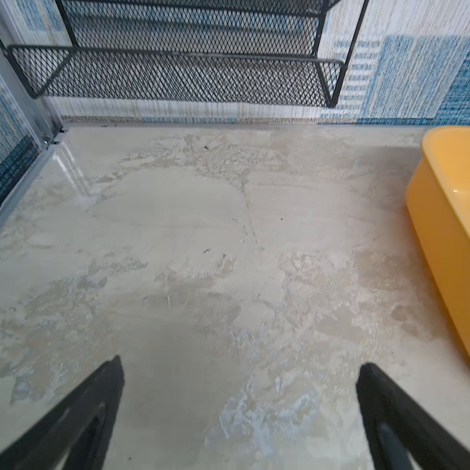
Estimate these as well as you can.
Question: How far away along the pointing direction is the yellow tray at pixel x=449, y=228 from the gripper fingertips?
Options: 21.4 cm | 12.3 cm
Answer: 12.3 cm

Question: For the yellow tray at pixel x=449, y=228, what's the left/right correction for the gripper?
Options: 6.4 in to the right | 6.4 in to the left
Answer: 6.4 in to the right

